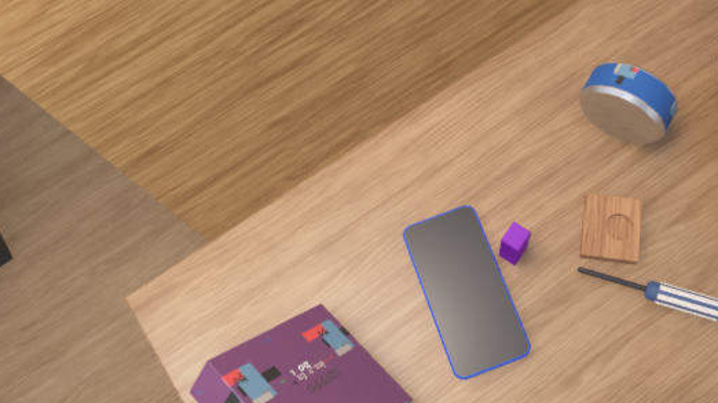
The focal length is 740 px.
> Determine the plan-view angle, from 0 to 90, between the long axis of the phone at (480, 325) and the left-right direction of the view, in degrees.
72°
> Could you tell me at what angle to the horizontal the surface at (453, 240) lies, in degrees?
0°
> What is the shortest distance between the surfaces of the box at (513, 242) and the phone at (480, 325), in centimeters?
0.5 cm
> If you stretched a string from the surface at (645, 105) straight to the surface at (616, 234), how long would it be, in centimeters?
12.2 cm
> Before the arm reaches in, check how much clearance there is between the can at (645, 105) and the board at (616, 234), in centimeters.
5.3 cm
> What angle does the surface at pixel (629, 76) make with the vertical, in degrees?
79°
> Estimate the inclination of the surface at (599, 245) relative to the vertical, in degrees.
90°
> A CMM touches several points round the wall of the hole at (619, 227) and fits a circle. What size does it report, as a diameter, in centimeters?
2.6 cm
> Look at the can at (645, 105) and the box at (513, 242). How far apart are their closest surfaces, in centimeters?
13.7 cm
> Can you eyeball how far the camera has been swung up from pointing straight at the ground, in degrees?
21°
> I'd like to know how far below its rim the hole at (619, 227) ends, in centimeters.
0.5 cm
